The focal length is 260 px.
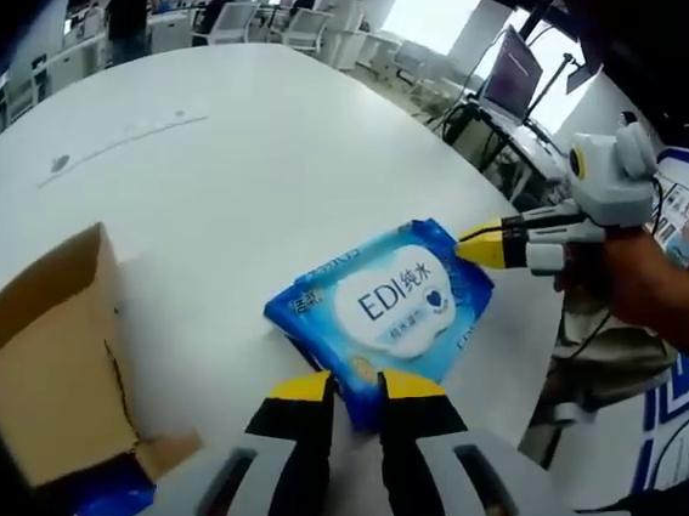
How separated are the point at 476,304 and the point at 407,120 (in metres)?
0.466

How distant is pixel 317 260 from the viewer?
22.2cm

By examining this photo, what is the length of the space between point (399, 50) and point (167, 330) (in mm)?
4680

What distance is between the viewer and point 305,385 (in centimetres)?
8.0

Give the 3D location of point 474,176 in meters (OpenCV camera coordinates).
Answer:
(0.261, -0.165, 0.452)

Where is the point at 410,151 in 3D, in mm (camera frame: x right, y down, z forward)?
(112, -186, 407)

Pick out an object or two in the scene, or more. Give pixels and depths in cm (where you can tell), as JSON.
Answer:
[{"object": "open cardboard box", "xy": [50, 358]}, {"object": "white table", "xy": [226, 176], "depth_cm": 24.3}, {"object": "blue wipes pack", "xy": [387, 300], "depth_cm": 17.4}]

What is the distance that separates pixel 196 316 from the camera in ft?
0.526

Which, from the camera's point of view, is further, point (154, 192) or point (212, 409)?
point (154, 192)

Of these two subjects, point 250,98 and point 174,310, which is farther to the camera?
point 250,98

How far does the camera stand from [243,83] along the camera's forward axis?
395mm

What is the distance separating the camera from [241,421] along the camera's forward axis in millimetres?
132

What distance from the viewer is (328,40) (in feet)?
7.645

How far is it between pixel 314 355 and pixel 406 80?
449.5 cm

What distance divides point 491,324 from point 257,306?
238mm

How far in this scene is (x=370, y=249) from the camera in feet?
0.639

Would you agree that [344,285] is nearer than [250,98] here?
Yes

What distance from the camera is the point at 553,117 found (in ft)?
7.979
